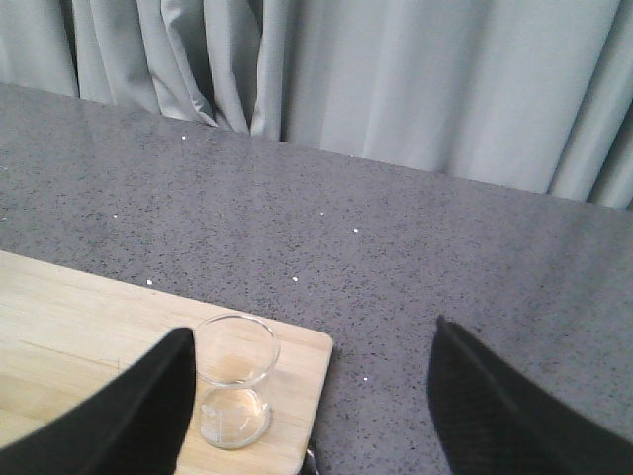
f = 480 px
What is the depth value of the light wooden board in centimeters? Approx. 32.4 centimeters
